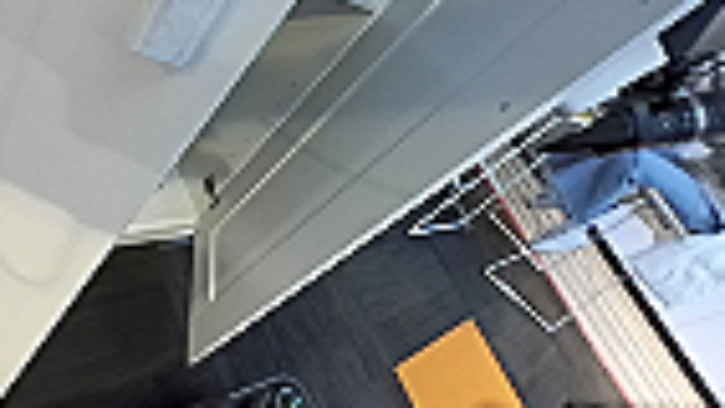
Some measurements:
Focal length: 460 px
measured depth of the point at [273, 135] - 102 centimeters
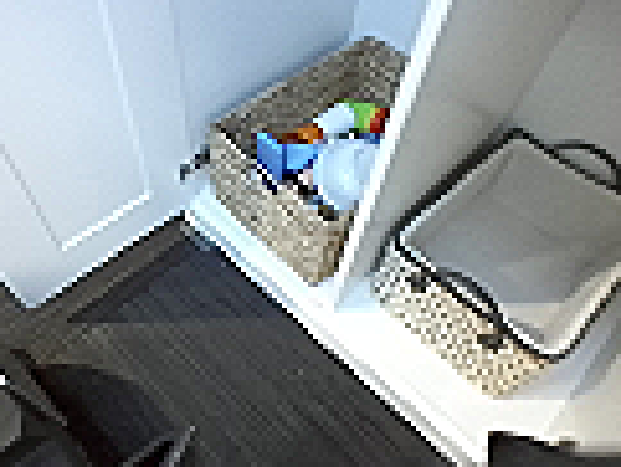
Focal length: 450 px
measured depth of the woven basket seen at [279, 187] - 76 centimeters
